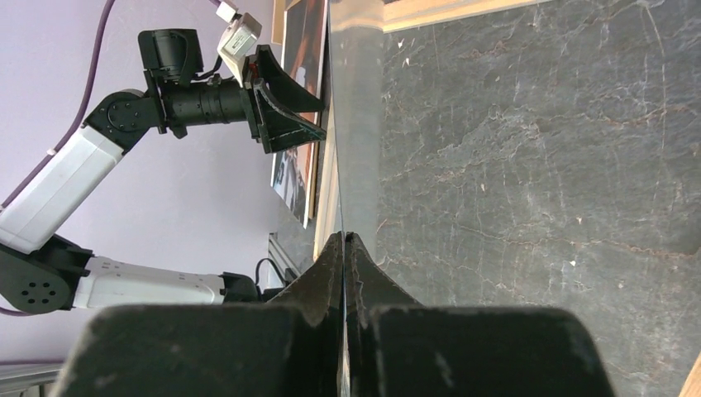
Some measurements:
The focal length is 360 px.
Input: closer to camera: the surface at (686, 253) or the surface at (573, 138)?
Output: The surface at (686, 253) is closer.
